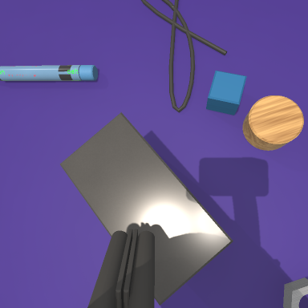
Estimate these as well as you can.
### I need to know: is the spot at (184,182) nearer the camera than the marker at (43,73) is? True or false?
true

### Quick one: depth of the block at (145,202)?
123mm

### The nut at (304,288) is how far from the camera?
151mm

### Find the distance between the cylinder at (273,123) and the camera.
167mm

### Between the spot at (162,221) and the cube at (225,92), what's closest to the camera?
the spot at (162,221)

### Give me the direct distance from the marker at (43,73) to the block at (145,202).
174mm

